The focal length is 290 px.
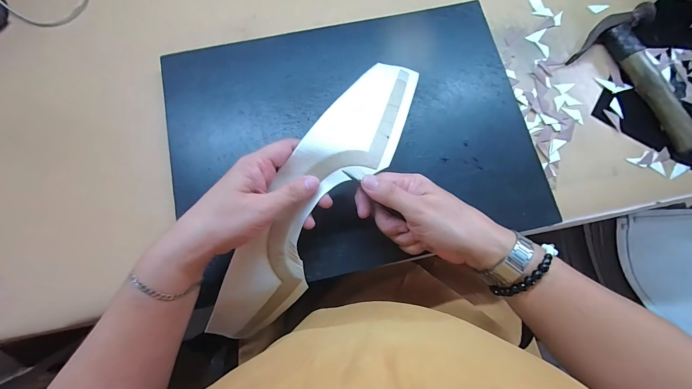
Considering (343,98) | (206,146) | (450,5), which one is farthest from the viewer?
(450,5)

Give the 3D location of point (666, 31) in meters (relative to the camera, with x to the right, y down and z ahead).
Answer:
(0.431, -0.219, 0.394)

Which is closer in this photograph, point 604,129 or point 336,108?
point 336,108

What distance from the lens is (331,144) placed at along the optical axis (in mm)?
267

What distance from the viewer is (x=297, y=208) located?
27.3 cm

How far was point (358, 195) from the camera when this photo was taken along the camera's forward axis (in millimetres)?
277

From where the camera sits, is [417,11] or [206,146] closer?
[206,146]

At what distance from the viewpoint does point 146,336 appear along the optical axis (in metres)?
0.223

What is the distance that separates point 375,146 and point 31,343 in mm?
441

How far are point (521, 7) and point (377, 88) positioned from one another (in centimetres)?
26.7

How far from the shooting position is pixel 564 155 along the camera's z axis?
0.358m

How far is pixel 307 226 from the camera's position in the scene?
27.3cm

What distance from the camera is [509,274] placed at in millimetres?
233

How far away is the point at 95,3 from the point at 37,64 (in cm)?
11.3

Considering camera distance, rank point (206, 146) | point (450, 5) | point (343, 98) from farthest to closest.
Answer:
1. point (450, 5)
2. point (206, 146)
3. point (343, 98)

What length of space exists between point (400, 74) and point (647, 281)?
0.636 metres

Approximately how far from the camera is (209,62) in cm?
35.8

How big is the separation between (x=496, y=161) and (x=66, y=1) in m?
0.587

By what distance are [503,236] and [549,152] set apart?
0.627ft

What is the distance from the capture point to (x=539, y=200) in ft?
1.047

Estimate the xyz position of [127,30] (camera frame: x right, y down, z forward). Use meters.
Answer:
(-0.319, -0.240, 0.427)

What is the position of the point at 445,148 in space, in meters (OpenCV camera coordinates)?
(0.115, -0.054, 0.339)

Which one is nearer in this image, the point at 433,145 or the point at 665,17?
the point at 433,145
